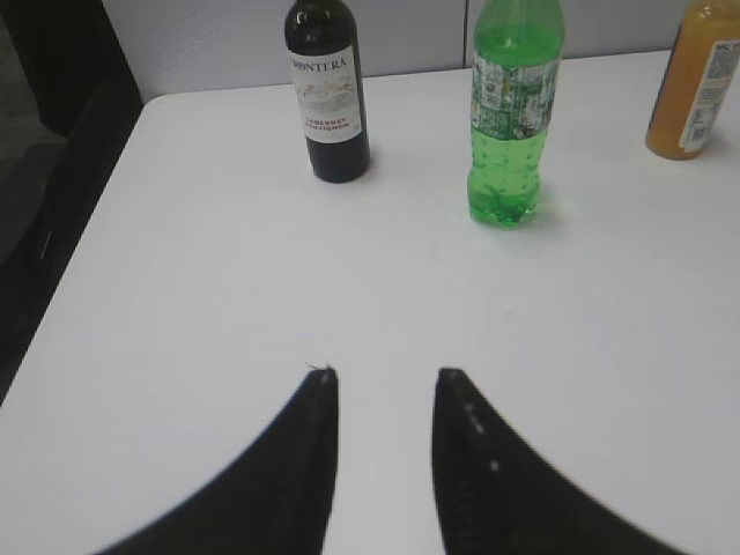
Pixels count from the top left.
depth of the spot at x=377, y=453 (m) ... 0.364
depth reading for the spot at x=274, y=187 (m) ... 0.556
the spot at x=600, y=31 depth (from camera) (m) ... 0.673
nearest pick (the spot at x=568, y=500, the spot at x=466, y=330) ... spot at x=568, y=500
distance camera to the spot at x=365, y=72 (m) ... 0.689
